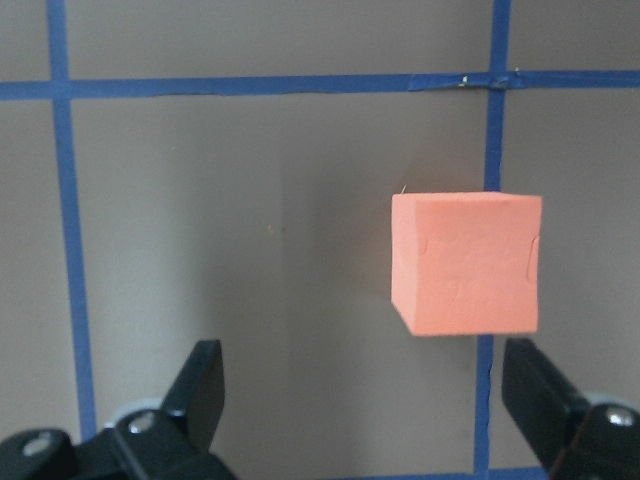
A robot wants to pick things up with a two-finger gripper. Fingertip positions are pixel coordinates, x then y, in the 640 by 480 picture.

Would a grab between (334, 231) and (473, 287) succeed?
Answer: No

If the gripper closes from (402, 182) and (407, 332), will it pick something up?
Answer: Yes

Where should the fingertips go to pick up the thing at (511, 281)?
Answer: [[451, 336], [471, 177]]

